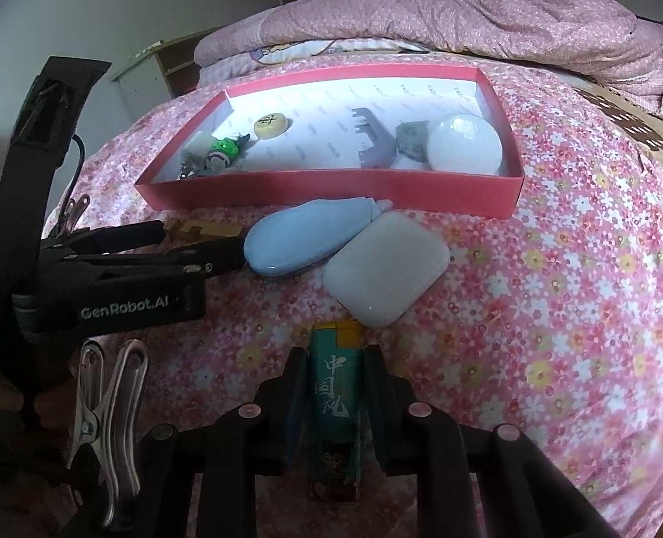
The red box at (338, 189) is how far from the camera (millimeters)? 162 mm
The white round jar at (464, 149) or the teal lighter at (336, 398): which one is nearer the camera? the teal lighter
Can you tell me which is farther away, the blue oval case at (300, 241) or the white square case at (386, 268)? the blue oval case
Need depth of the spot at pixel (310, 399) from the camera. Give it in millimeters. 104 mm
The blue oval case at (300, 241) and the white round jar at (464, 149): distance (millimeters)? 99 mm
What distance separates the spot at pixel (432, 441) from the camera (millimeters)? 61 mm
